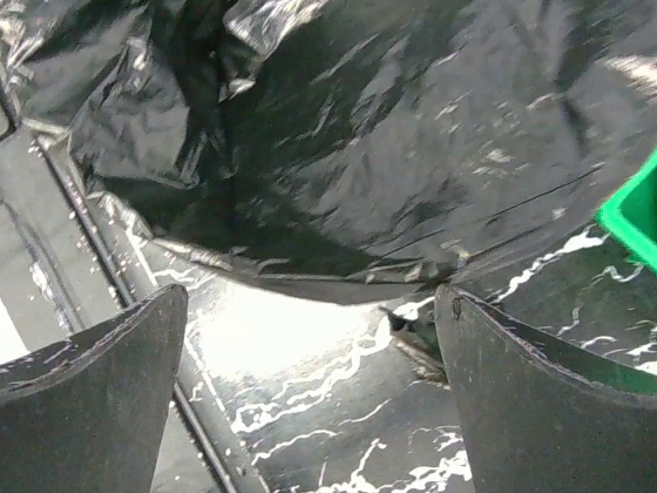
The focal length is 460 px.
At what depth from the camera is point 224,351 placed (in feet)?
1.447

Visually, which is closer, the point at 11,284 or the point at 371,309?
the point at 371,309

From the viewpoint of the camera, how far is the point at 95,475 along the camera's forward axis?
0.288 ft

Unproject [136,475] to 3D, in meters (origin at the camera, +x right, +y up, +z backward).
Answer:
(-0.045, -0.054, -0.108)

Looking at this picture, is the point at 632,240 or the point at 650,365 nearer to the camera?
the point at 632,240

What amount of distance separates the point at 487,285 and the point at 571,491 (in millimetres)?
341

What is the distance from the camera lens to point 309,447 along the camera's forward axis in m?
0.435

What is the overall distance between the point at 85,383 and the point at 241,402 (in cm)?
38.2

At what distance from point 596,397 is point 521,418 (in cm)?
2.7

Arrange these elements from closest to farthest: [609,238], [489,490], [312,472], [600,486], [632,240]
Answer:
[600,486] → [489,490] → [632,240] → [609,238] → [312,472]

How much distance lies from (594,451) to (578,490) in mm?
11

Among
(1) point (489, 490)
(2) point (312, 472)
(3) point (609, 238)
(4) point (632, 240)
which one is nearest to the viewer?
(1) point (489, 490)

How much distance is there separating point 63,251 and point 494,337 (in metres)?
0.467

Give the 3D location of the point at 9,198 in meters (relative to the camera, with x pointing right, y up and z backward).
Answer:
(-0.327, 0.049, -0.459)

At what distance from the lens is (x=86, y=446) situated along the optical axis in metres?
0.084

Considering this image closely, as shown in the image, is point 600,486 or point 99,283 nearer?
point 600,486

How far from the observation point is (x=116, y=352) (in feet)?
0.316

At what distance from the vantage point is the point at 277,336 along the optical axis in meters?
0.433

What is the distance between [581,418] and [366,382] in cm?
36.6

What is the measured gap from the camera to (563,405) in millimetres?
76

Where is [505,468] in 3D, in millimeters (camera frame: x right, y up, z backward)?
(38, -48, -99)

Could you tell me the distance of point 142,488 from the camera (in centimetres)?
11.2

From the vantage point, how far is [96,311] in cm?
45.6
